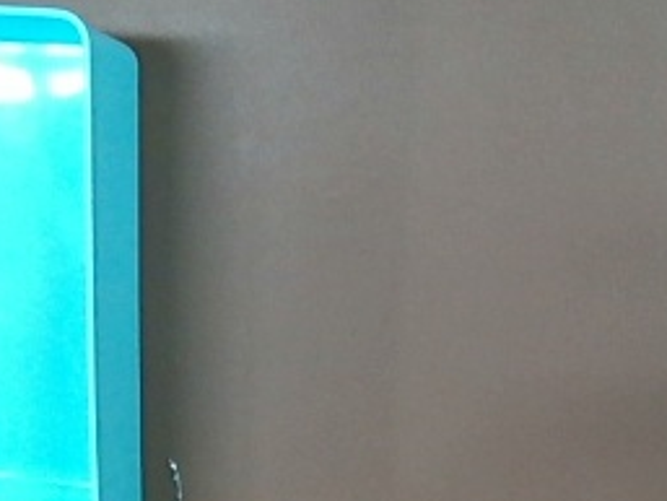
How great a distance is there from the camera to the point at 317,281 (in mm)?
606

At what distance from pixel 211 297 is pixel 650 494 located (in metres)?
0.29

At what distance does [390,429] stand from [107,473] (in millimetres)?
169

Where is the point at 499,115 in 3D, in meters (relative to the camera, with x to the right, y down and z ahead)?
(0.095, -0.075, 0.580)

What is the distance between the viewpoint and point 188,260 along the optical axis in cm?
61.5

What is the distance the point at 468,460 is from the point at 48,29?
0.34m

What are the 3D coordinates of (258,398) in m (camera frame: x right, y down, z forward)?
(-0.046, 0.092, 0.620)

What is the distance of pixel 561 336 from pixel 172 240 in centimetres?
23.9

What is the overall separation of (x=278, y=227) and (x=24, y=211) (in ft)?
0.51

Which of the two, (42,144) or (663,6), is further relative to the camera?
(42,144)

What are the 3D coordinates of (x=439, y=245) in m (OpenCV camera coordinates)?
(0.063, -0.002, 0.593)

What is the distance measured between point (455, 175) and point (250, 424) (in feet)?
0.65

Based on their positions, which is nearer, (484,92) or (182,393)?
(484,92)

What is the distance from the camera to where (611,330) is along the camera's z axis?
58.6 centimetres

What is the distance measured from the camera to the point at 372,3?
1.909 feet

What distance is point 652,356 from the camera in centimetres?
58.5

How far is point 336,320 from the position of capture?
0.61 metres

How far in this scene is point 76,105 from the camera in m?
0.61

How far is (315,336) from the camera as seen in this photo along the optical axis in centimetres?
61.0

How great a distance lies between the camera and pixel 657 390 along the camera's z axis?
1.924 feet
